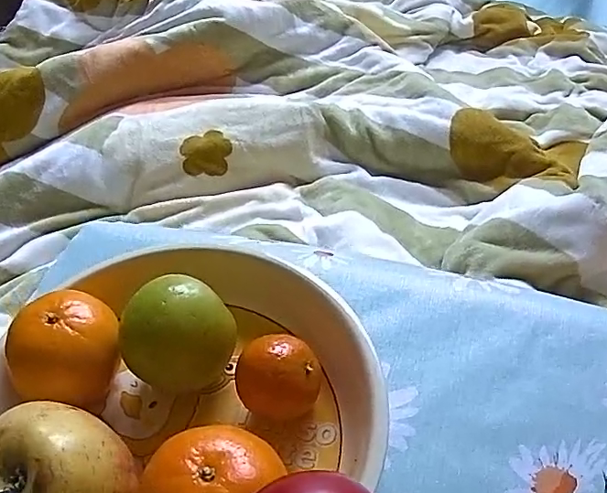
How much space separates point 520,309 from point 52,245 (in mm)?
563

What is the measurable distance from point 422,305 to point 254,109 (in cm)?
48.8

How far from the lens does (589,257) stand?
48.3cm

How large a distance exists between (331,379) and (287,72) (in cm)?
67.4

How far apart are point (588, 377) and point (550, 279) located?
0.792ft

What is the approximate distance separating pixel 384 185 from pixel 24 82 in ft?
1.779

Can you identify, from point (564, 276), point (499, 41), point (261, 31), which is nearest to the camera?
point (564, 276)

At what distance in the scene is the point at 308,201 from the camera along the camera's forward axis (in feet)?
2.109

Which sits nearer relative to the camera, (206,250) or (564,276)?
(206,250)

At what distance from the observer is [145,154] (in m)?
0.694

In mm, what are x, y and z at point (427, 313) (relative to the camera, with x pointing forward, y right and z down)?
(287, 64, 34)

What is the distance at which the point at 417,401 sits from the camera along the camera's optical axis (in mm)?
250

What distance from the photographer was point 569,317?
0.913ft

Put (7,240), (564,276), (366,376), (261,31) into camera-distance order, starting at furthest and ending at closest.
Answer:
1. (261,31)
2. (7,240)
3. (564,276)
4. (366,376)

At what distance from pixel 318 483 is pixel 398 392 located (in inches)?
6.15

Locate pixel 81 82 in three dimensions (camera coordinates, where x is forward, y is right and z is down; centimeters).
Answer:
(76.1, -31.9, -25.4)

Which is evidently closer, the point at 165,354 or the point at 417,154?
the point at 165,354

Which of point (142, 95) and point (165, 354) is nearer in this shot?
point (165, 354)

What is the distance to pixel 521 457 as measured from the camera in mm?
224

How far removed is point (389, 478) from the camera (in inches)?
8.80

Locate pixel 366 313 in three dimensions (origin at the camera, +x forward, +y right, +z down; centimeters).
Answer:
(29.1, 3.3, 3.5)

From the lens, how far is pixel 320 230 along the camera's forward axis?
57.2 centimetres

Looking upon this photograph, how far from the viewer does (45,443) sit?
177 mm
